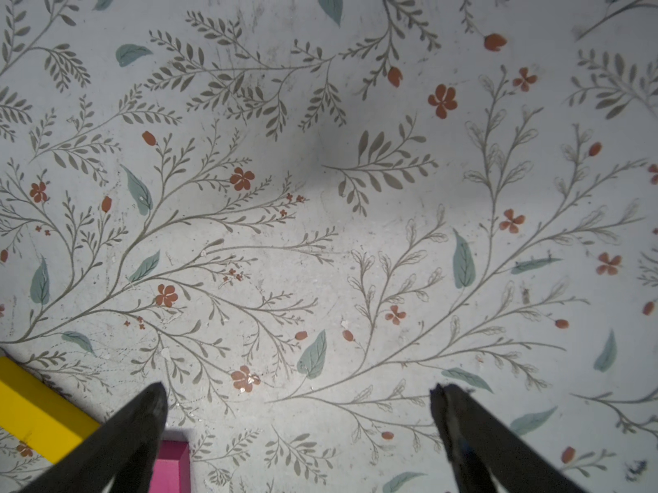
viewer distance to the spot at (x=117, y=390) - 18.6 centimetres.
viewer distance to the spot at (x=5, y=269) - 17.2 centimetres.
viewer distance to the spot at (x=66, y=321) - 17.8 centimetres.
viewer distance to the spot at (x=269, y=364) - 18.6 centimetres.
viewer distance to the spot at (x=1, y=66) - 15.6 centimetres.
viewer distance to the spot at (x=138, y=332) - 18.0 centimetres.
